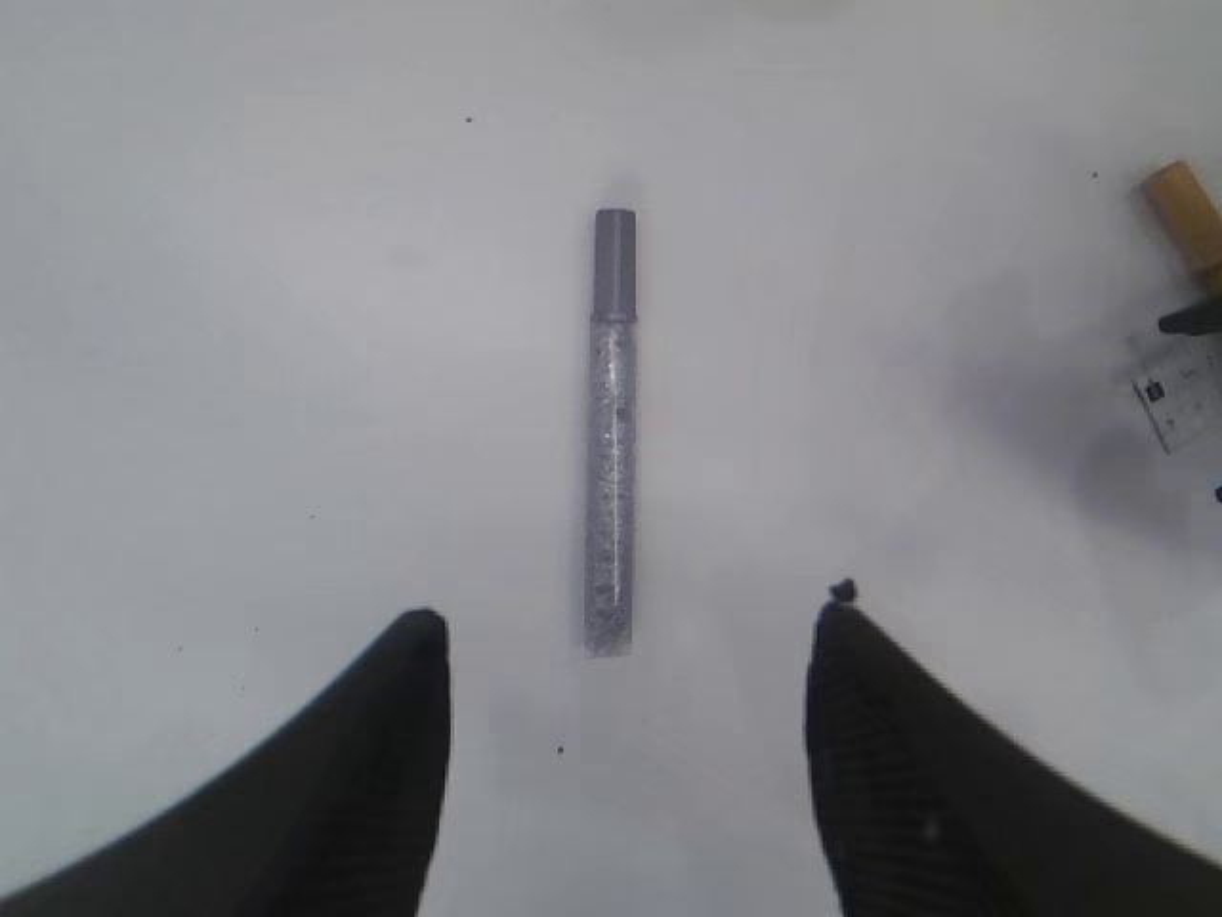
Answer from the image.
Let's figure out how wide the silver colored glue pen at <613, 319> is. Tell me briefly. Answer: Width-wise, the silver colored glue pen at <613, 319> comes in at 1.3 cm.
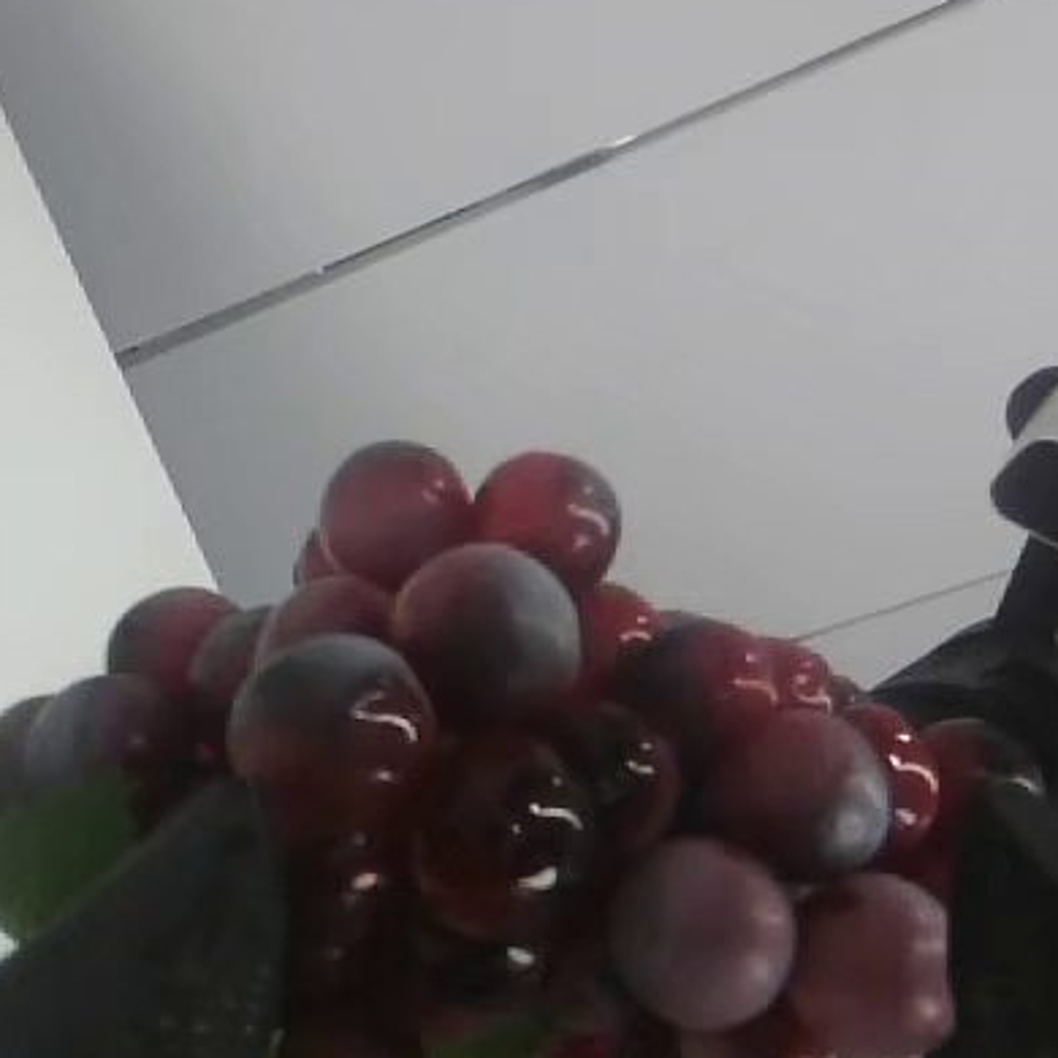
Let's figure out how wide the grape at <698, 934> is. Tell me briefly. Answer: Width-wise, the grape at <698, 934> comes in at 1.9 cm.
